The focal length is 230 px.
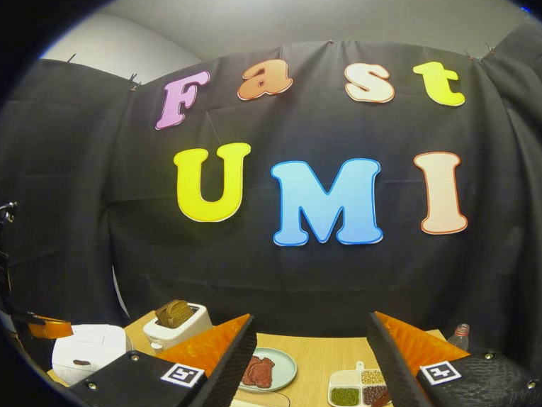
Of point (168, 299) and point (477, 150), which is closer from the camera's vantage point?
point (477, 150)

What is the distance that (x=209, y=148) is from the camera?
806 millimetres

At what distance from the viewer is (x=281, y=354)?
0.511 meters

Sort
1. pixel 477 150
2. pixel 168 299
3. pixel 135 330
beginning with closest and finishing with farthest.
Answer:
pixel 477 150 < pixel 135 330 < pixel 168 299

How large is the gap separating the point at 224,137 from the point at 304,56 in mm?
526

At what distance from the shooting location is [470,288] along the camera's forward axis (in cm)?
49.5

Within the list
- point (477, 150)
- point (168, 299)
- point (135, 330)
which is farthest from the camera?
point (168, 299)

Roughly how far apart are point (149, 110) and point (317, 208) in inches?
35.95

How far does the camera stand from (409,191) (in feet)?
2.029

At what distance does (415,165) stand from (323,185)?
31.8 cm

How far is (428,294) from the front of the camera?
0.561 meters

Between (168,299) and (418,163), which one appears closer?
(418,163)

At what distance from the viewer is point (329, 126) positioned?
70.9cm

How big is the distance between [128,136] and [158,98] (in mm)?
238

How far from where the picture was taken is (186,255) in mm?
805

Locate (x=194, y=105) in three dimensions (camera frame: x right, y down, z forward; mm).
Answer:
(-342, -474, 851)

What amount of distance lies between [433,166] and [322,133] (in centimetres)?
39.3

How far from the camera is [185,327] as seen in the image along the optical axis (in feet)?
1.584

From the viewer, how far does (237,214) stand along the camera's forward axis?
76.2cm

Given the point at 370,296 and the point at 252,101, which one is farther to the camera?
the point at 252,101

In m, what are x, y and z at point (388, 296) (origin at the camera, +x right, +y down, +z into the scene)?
(0.372, 0.342, 0.604)

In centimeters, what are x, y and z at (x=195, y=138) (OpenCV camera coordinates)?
(-30.4, -28.8, 82.7)

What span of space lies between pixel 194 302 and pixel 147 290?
0.262 m
